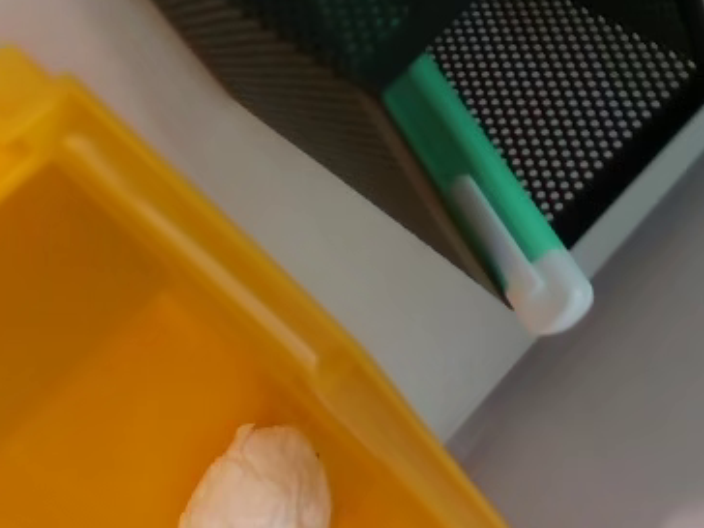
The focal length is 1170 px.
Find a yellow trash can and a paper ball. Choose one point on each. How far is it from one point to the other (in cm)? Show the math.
Yellow trash can: at (16, 318), depth ≈ 28.8 cm
Paper ball: at (254, 501), depth ≈ 33.1 cm
Offset in the image plane ≈ 7.4 cm
Depth offset = 33.1 − 28.8 = 4.3 cm
Straight-line distance = √(offset in the image plane² + depth offset²) = √(7.4² + 4.3²) = 8.6 cm
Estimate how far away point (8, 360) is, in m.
0.292
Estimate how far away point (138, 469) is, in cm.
33.6
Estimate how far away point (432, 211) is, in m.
0.224
